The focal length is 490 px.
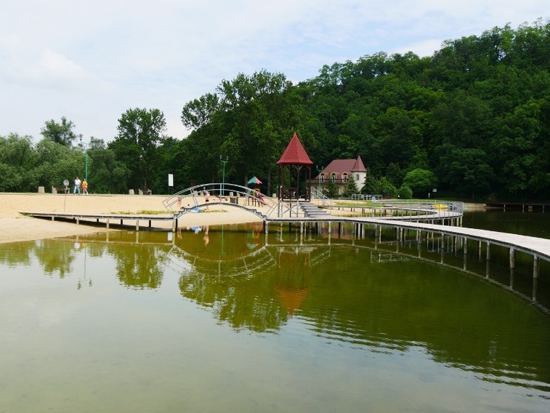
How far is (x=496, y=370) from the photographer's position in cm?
841

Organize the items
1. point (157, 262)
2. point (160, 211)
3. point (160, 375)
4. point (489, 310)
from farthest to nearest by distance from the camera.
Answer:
point (160, 211)
point (157, 262)
point (489, 310)
point (160, 375)

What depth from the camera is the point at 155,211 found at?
127 ft

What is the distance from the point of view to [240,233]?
3130cm

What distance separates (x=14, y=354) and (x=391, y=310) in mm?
8343

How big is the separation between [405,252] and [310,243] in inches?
211

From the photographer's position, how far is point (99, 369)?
819 cm

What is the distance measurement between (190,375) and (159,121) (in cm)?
6639

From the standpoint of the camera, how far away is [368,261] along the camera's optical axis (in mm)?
20581

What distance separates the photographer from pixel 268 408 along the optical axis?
6949 millimetres

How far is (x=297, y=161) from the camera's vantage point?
1282 inches

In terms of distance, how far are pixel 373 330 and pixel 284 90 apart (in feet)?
179

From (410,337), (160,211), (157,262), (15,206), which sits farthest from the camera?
(160,211)

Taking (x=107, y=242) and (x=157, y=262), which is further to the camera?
(x=107, y=242)

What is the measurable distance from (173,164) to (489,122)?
4984 cm

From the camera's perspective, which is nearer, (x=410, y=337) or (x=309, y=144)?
(x=410, y=337)

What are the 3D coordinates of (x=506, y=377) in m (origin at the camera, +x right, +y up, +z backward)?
(3.85, -2.84, -8.14)

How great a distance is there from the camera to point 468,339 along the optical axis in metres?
10.0

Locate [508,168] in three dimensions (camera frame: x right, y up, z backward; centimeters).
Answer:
(3378, 552, -7071)

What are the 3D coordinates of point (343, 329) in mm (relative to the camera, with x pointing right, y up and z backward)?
(1486, -2663, -10618)

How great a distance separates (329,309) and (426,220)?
26.7 m

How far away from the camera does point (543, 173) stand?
68.0m

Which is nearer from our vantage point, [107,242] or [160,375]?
[160,375]
